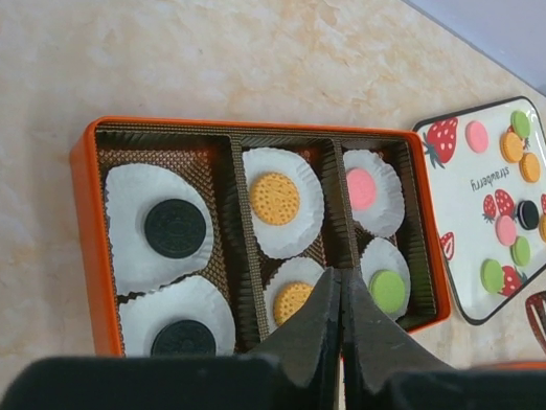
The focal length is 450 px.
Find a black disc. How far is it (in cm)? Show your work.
Location: (175, 225)
Edge pixels: (144, 228), (205, 228)
Apparent span = 205 - 144 = 61 px
Actual span ≈ 4.4 cm
Distance from the camera = focal length * actual span / apparent span = 450 * 4.4 / 61 = 32.5 cm
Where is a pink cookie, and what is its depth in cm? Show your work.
Location: (360, 180)
Edge pixels: (358, 168), (366, 208)
Apparent span = sqrt((366 - 358)^2 + (208 - 168)^2) = 41 px
Actual span ≈ 4.3 cm
Distance from the camera = focal length * actual span / apparent span = 450 * 4.3 / 41 = 47.2 cm
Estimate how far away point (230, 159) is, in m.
0.354
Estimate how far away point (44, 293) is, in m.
0.297
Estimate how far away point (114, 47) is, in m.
0.349
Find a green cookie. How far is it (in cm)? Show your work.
Location: (492, 271)
Edge pixels: (490, 259), (495, 293)
Apparent span = sqrt((495 - 490)^2 + (293 - 259)^2) = 34 px
Actual span ≈ 4.7 cm
Distance from the camera = focal length * actual span / apparent span = 450 * 4.7 / 34 = 62.2 cm
